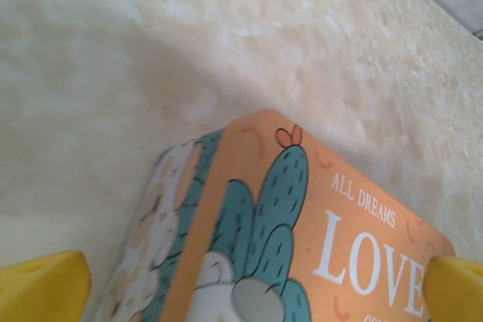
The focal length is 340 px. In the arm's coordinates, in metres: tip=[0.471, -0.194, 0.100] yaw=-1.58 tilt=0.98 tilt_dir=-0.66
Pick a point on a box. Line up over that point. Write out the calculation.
Box: at (265, 246)
Spot straight below the gripper: (239, 269)
Gap right in the image ≈ 0.011 m
Gap up in the image ≈ 0.006 m
Image right, in the arm's axes = (cos(yaw), sin(yaw)) = (cos(-1.58), sin(-1.58)) = (-0.009, -1.000)
Image up, in the arm's axes = (-sin(yaw), cos(yaw)) = (1.000, -0.009)
Move = gap right · image right + gap up · image up = 0.011 · (-0.009, -1.000) + 0.006 · (1.000, -0.009) = (0.006, -0.011) m
New position = tip + move = (0.471, -0.194) + (0.006, -0.011) = (0.477, -0.205) m
Distance to move = √(0.006² + (-0.011)²) = 0.013 m
Lined up before moving (within 0.02 m)? 0.013 < 0.02, so yes
